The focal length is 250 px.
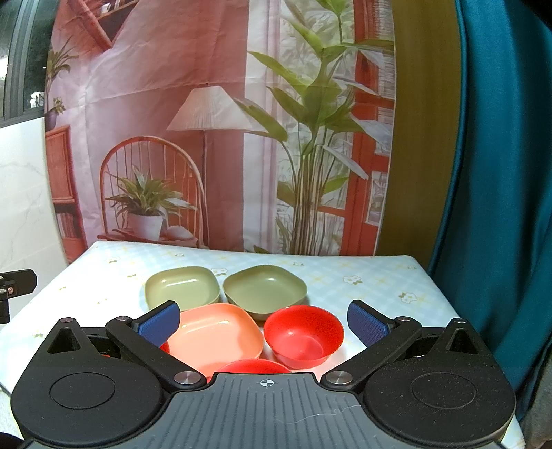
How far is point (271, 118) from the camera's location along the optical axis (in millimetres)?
609

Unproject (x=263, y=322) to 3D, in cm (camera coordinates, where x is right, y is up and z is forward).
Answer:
(0.0, -13.9, 43.2)

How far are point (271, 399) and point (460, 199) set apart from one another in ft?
2.303

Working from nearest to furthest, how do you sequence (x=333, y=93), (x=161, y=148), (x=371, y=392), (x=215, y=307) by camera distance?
(x=371, y=392), (x=215, y=307), (x=333, y=93), (x=161, y=148)

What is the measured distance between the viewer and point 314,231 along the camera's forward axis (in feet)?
2.346

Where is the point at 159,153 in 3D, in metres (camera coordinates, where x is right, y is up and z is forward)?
(-0.306, 0.261, 0.689)

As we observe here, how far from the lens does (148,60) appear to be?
56.8 centimetres

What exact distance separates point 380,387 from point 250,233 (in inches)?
28.05

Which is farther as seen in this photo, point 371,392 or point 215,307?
point 215,307

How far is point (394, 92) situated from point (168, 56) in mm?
625

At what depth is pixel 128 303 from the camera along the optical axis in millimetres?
470

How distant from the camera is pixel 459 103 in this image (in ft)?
1.623

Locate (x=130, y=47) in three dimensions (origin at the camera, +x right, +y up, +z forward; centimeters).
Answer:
(-41.2, 60.5, 54.9)

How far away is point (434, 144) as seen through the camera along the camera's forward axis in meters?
0.562

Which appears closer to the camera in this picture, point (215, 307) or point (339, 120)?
point (215, 307)

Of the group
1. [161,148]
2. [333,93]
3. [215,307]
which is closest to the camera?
[215,307]

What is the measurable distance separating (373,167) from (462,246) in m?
0.312

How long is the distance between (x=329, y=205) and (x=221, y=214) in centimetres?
30.9

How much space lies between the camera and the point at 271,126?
2.027ft

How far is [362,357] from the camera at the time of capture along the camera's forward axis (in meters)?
0.065

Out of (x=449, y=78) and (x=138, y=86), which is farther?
(x=138, y=86)

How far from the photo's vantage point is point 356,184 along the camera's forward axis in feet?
2.105

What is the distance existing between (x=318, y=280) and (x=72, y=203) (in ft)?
3.108
